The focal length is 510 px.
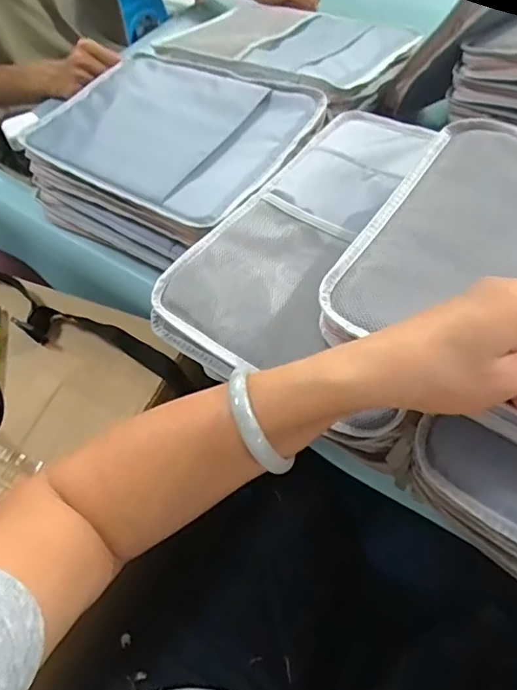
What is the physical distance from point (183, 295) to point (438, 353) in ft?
0.747

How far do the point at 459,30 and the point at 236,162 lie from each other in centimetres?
26.5

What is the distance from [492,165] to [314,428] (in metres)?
0.250

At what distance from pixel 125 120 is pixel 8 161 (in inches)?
20.69

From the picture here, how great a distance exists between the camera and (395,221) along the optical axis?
1.249ft

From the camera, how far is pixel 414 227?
14.81 inches

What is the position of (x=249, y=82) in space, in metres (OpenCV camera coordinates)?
(-0.011, -0.305, 0.595)

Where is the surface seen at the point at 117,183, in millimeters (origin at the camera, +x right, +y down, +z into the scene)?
(-147, -168, 531)

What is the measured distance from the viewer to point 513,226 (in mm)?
358

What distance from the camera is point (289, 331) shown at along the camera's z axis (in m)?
0.401

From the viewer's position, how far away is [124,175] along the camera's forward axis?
1.754ft

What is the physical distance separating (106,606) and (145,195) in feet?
1.424

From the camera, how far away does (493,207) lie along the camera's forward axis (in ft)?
1.210

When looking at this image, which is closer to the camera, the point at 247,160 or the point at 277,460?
the point at 277,460

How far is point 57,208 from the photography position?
0.630 meters

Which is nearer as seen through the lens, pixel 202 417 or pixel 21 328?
pixel 202 417

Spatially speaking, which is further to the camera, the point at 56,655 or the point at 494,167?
the point at 56,655

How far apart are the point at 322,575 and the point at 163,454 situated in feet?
1.374

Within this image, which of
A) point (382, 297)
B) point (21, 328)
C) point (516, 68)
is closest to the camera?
point (382, 297)

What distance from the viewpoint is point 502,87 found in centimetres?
52.1

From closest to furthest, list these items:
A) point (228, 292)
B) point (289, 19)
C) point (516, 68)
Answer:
point (228, 292) → point (516, 68) → point (289, 19)

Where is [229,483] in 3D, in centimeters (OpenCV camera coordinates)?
(-1.8, 8.4, 31.3)

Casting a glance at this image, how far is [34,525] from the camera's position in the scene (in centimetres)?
28.1
